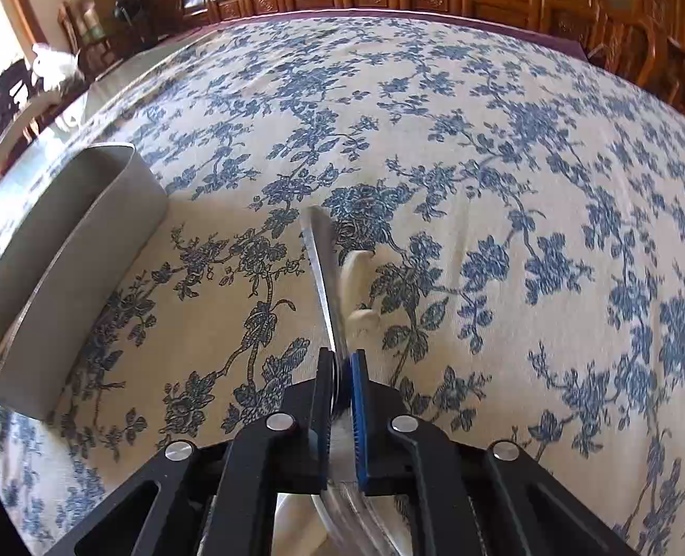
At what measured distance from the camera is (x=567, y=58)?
12.70 inches

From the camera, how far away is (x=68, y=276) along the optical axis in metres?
0.144

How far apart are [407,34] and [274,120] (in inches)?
10.91

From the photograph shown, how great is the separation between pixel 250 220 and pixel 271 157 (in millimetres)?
64

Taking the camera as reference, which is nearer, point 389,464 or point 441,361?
point 389,464

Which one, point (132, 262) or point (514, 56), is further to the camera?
point (514, 56)

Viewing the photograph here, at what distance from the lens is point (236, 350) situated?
15.4 cm

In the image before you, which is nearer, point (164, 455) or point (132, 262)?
point (164, 455)

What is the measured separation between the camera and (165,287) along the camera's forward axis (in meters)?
0.179

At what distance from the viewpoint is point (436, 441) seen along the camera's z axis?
0.071 meters

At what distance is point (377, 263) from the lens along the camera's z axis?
170 millimetres

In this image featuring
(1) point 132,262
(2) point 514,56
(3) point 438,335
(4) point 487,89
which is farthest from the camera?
(2) point 514,56

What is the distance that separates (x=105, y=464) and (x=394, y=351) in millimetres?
175

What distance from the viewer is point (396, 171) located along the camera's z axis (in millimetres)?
205

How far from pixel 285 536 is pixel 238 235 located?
0.548ft

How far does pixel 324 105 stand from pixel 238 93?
11.9 centimetres

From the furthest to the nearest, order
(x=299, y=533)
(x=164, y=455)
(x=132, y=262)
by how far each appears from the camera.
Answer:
(x=132, y=262) → (x=299, y=533) → (x=164, y=455)

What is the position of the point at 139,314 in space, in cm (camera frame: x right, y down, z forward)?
(-12.5, 2.2, 17.2)

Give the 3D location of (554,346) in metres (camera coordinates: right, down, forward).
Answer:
(0.105, 0.034, 0.133)

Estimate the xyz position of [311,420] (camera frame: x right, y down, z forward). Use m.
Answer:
(-0.008, 0.039, 0.082)

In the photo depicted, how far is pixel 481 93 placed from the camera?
0.837ft

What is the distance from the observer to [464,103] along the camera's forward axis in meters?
0.245

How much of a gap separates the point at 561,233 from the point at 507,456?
0.156 metres
